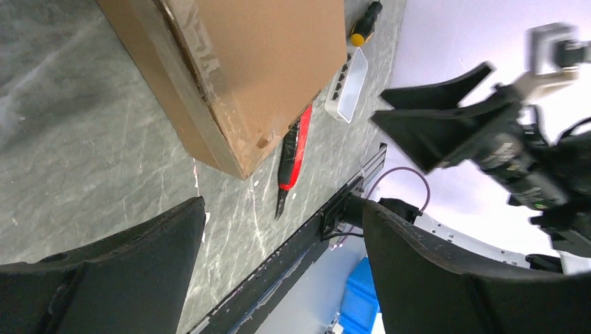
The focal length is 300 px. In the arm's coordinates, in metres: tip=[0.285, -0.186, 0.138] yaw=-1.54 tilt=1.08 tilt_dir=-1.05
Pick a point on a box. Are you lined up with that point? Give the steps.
Box: pixel (239, 59)
Where the gripper would land, going straight down: (128, 149)
Gap right in the picture ~ 0.046 m
Gap up in the picture ~ 0.060 m
Picture right, in the arm's axes = (cos(yaw), sin(yaw)) = (cos(-1.54), sin(-1.54)) = (0.031, -1.000)
Picture up, in the arm's axes = (-sin(yaw), cos(yaw)) = (1.000, 0.031)
Move = gap right * picture right + gap up * picture up = 0.046 * (0.031, -1.000) + 0.060 * (1.000, 0.031) = (0.061, -0.044) m
Target = tip + move = (0.285, -0.186) + (0.061, -0.044) = (0.346, -0.230) m
Length of the move = sqrt(0.061**2 + (-0.044)**2) = 0.075 m
Lined up (within 0.02 m)? 0.075 >= 0.02, so no
